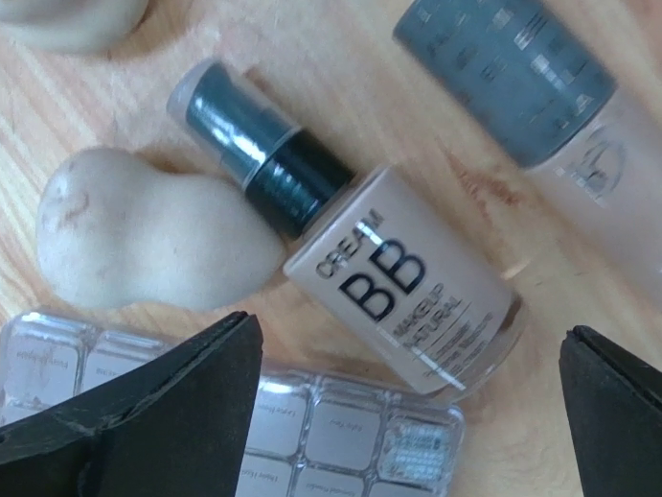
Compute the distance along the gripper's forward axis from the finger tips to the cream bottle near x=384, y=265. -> 0.6 centimetres
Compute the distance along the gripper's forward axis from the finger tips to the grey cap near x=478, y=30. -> 4.1 centimetres
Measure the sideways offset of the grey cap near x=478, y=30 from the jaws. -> Right 1.5 centimetres
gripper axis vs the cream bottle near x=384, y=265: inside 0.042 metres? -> Yes
